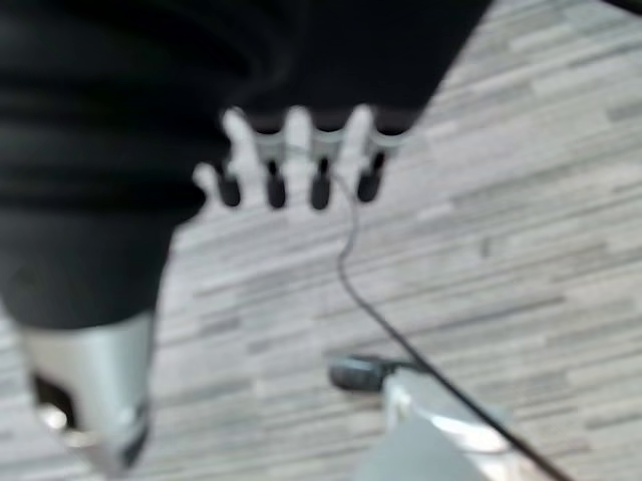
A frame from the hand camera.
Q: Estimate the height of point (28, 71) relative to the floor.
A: Approx. 25.3 inches
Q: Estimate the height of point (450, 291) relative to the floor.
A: Approx. 0.0 inches
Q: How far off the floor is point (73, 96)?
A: Approx. 25.1 inches
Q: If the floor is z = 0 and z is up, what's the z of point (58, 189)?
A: Approx. 24.7 inches
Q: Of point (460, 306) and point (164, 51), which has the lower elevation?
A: Point (460, 306)
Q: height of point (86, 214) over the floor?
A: Approx. 24.5 inches
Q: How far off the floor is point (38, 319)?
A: Approx. 23.9 inches
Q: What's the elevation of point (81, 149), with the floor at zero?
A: Approx. 24.8 inches
